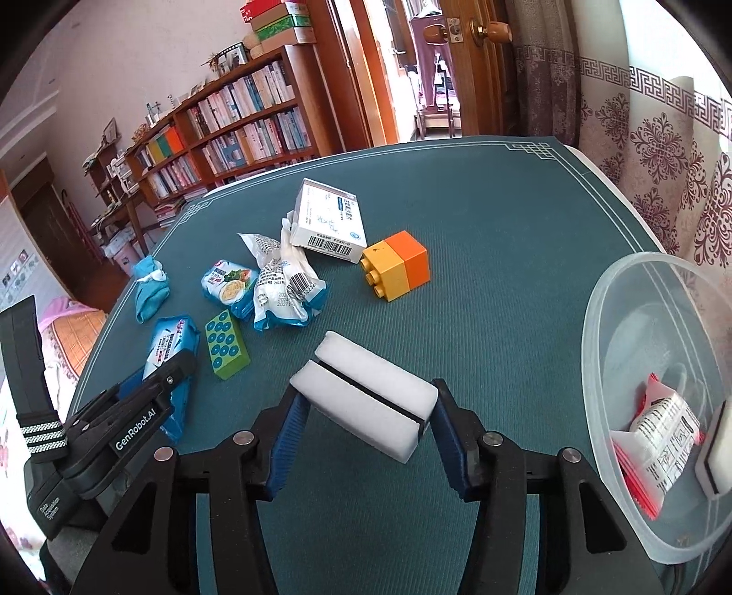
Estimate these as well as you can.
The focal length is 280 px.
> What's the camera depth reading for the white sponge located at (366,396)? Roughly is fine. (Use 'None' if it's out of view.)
4 in
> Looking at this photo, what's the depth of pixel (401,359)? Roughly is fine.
7 in
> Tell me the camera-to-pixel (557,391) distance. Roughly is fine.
5 in
